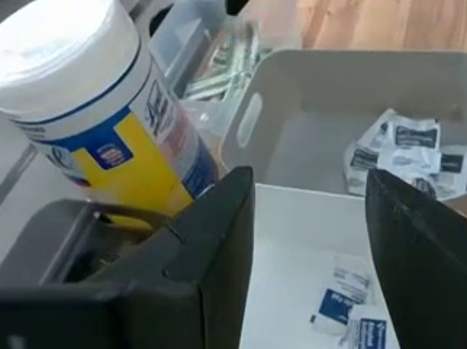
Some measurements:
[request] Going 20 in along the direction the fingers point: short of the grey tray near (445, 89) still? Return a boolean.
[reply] False
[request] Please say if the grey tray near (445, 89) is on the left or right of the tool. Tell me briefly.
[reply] The grey tray near (445, 89)? right.
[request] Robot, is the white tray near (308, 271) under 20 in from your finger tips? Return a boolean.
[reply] True
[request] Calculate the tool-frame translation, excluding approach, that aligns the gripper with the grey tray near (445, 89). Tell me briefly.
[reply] You'd move 5.3 in to the right and 2.3 in down.
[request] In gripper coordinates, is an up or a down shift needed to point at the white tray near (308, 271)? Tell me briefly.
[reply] Shift down.
